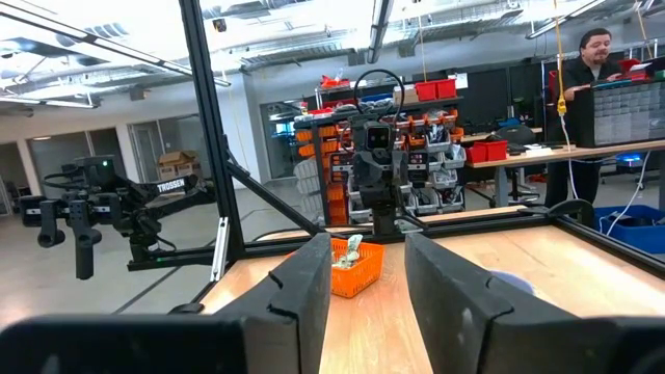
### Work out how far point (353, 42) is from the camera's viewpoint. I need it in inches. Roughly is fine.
190 inches

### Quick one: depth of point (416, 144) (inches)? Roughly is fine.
89 inches

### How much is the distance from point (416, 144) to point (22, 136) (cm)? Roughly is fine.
584 centimeters

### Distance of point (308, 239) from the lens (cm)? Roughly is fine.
82 centimeters

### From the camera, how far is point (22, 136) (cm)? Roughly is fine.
494 centimeters

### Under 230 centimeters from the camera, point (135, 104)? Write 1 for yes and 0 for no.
0

